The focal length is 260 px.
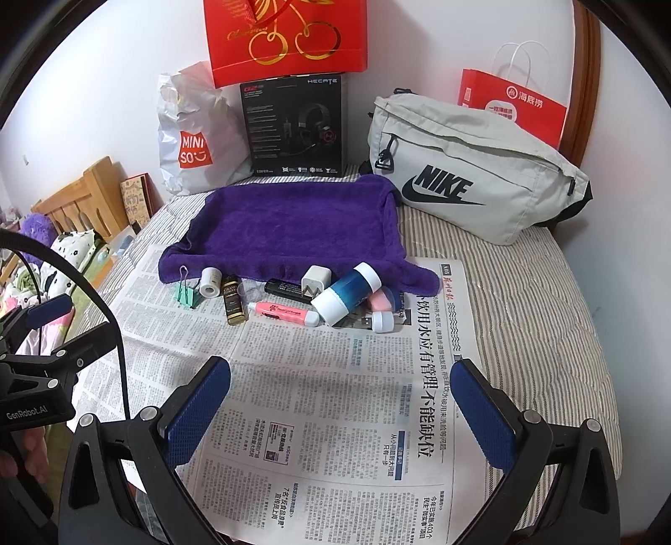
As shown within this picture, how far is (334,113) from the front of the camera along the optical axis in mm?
422

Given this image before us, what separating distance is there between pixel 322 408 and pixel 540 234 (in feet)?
1.704

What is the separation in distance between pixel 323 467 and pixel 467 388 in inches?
6.70

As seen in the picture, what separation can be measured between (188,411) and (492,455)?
0.103m

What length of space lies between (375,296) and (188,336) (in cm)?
23.5

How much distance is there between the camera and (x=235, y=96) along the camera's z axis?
1.439 ft

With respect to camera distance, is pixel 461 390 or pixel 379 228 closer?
pixel 461 390

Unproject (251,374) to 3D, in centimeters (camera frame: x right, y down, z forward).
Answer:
(-9.3, 9.3, 24.6)

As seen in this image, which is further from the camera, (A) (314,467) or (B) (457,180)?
(B) (457,180)

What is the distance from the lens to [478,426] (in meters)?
0.075

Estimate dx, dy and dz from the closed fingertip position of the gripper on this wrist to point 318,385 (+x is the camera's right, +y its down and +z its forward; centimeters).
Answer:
(-2.3, 6.1, 10.9)

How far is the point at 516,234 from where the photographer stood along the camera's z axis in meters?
0.358

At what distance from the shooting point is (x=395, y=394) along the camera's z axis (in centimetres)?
23.0

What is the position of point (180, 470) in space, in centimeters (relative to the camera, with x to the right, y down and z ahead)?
(-16.1, 18.6, 17.0)

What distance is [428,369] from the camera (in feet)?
0.811

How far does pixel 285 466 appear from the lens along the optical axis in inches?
7.36

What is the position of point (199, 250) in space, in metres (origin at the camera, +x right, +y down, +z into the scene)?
(-0.232, -0.057, 0.375)

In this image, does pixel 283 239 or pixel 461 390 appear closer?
pixel 461 390

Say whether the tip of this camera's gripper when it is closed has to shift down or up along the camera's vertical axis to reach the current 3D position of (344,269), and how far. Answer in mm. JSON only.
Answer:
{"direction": "up", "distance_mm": 55}

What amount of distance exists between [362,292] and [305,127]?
0.383m

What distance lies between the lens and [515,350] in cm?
25.7

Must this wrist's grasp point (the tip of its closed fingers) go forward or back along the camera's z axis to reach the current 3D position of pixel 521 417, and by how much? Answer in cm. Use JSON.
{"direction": "back", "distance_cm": 6.9}

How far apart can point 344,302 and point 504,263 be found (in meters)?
0.278

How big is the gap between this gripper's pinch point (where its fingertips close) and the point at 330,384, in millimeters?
125

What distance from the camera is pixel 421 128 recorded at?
0.359 metres

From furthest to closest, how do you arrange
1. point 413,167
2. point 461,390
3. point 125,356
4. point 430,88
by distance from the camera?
point 430,88, point 413,167, point 125,356, point 461,390

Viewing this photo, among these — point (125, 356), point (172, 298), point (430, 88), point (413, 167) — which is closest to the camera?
point (125, 356)
